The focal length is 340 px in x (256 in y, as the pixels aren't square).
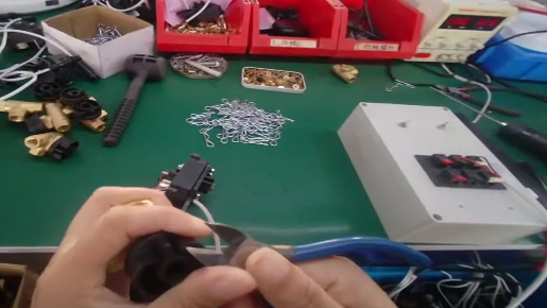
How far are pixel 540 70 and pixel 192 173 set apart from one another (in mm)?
714

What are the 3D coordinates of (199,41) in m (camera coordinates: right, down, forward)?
(-0.126, -0.259, 0.539)

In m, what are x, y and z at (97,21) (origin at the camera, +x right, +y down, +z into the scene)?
(-0.312, -0.313, 0.514)

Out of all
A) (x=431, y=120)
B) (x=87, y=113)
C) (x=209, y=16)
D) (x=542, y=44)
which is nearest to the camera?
(x=87, y=113)

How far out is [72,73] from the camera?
1.407ft

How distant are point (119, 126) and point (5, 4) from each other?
0.480m

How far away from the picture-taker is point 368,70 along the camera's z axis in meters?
0.671

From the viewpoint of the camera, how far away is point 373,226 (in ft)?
1.349

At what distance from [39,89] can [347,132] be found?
1.352ft

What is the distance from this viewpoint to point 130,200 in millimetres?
163

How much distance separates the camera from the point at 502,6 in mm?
634

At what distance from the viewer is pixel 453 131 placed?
44.5cm

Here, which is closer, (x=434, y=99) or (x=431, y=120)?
(x=431, y=120)

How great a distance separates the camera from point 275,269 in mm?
142

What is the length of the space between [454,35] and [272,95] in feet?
1.270

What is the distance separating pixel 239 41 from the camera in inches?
21.92

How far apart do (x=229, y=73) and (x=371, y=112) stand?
24.4 centimetres

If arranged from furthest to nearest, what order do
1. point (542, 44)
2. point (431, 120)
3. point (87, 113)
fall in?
1. point (542, 44)
2. point (431, 120)
3. point (87, 113)

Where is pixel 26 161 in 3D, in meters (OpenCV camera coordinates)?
(-0.292, 0.015, 0.351)

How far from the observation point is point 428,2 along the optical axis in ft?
2.109

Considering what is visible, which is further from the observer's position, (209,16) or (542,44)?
(542,44)

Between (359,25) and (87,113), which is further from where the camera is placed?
(359,25)
